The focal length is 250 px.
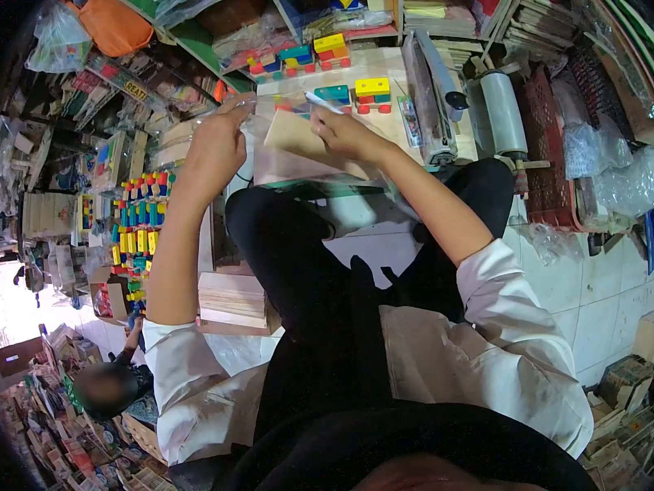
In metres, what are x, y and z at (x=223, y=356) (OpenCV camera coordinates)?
(-0.434, 0.453, 0.906)

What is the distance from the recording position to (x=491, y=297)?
0.230 metres

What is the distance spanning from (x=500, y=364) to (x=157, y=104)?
965mm

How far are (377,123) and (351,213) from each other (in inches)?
15.40

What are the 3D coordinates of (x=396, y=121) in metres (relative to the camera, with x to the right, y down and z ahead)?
(0.173, -0.317, 0.570)

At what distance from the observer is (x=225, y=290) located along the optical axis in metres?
0.890

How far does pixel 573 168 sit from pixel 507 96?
0.311 meters

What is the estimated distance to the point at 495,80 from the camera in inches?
21.78

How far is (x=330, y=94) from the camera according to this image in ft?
1.727

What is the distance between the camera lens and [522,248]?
782 millimetres

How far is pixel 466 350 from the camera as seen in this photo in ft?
0.610

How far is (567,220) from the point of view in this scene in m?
0.503

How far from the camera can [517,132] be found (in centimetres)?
54.7

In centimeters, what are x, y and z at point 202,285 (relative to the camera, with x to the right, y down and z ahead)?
(-51.0, 16.2, 92.5)

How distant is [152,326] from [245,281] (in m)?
0.627

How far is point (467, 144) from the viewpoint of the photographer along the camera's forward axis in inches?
20.85

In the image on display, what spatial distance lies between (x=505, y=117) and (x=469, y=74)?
223 millimetres

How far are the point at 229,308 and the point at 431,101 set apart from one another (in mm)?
911
